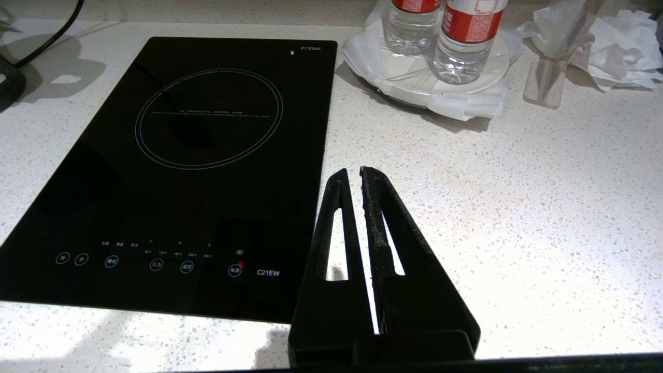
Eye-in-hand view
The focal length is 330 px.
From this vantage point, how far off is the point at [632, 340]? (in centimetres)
27 cm.

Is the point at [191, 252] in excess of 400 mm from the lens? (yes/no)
No.

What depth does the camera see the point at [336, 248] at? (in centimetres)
32 cm.

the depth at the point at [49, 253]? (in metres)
0.32 m.

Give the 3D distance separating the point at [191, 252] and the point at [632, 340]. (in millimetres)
389 mm.

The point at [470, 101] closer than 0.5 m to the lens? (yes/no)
Yes.

